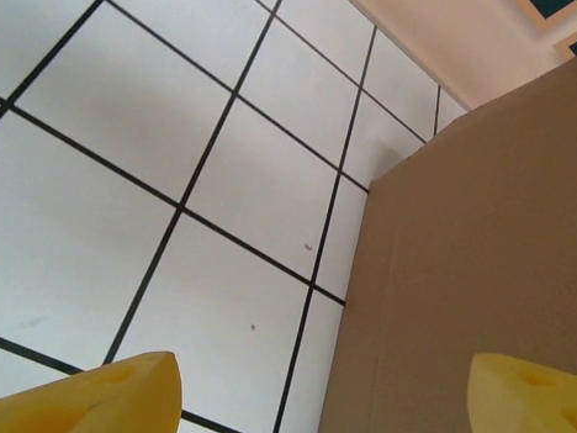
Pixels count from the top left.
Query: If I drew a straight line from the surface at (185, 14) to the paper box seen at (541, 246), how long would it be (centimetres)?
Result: 27.0 cm.
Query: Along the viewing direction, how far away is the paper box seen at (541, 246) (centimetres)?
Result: 22.6 cm.
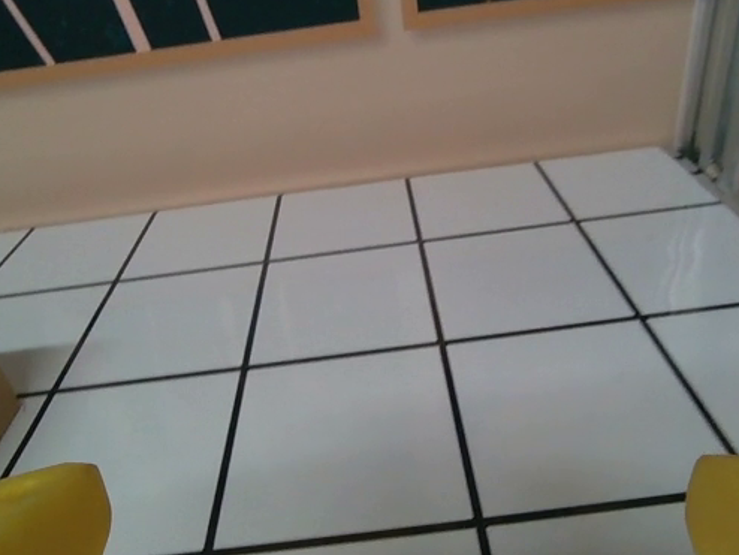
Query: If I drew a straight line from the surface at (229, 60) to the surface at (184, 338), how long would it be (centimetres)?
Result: 23.1 cm.
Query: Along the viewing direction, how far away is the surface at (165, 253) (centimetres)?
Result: 40.8 cm.
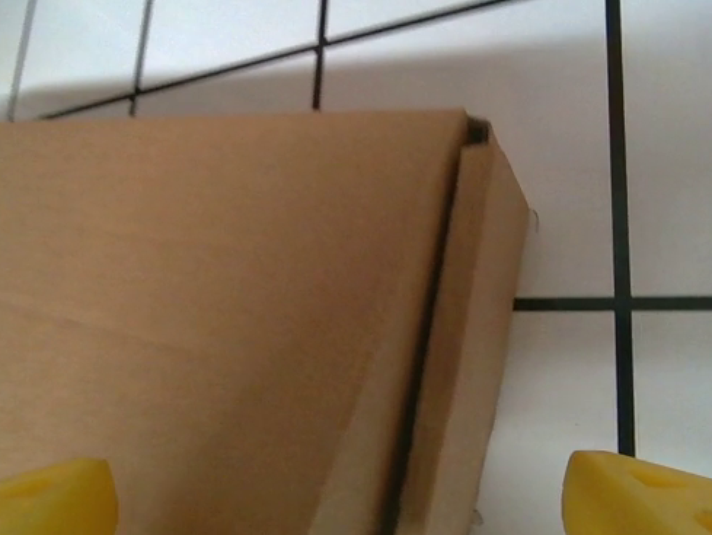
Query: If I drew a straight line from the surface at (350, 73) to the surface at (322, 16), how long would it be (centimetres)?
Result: 3.1 cm.
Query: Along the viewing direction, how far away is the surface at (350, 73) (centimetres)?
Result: 21.0 cm.
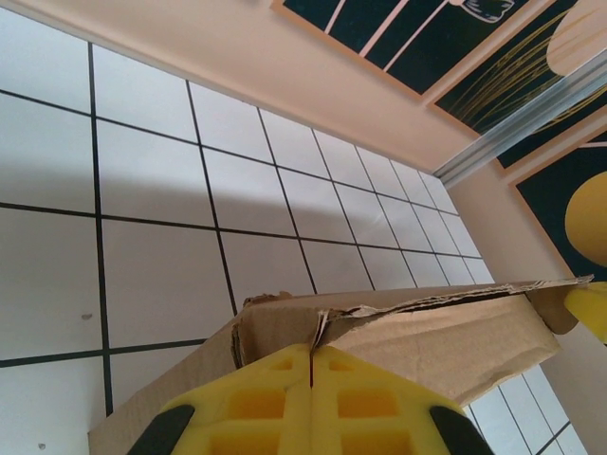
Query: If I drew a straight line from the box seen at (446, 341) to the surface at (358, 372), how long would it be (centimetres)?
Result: 11.2 cm.
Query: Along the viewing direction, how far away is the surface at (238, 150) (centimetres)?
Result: 42.0 cm.
